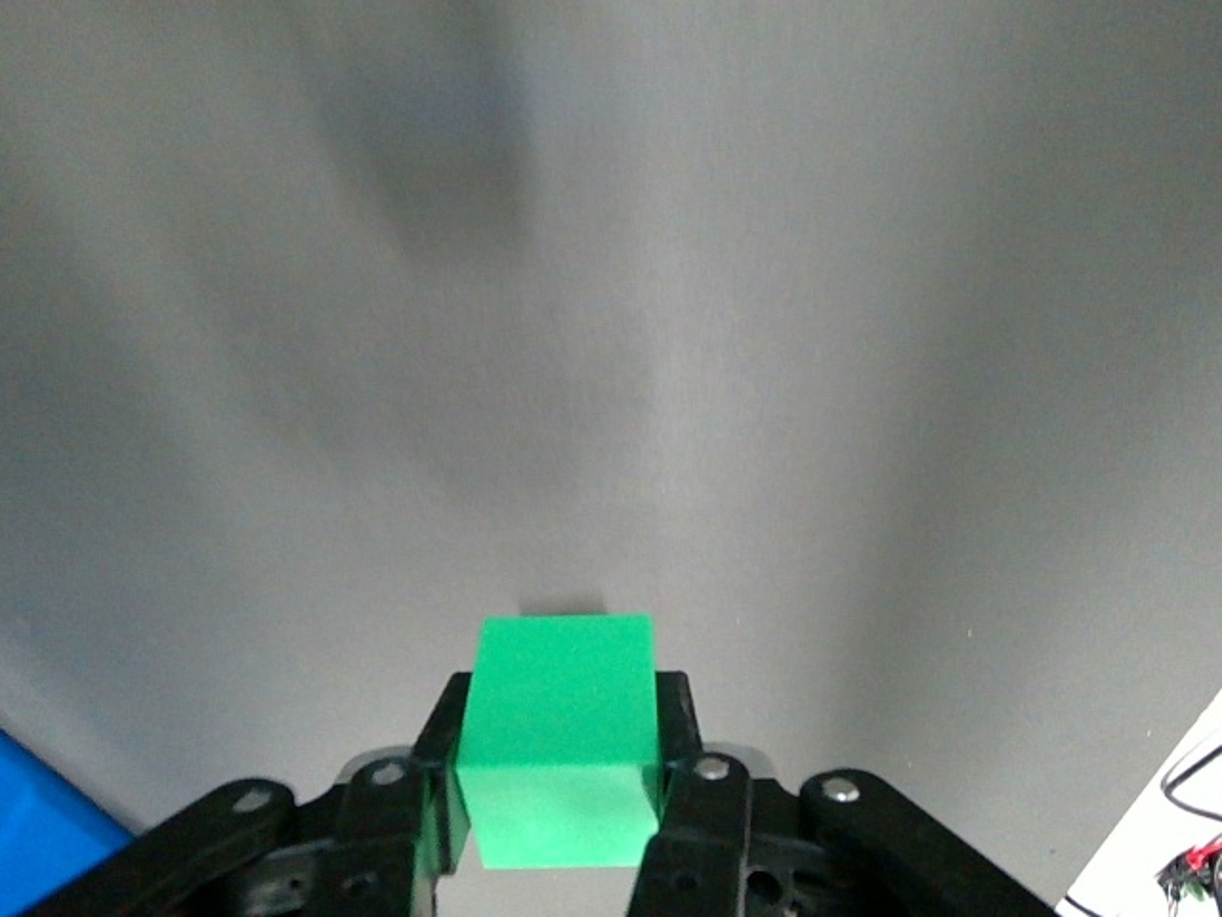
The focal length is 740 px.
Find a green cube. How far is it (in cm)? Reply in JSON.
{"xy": [558, 749], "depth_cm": 12.8}
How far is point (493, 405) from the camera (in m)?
0.256
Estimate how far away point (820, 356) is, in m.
0.251
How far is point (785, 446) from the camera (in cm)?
27.4
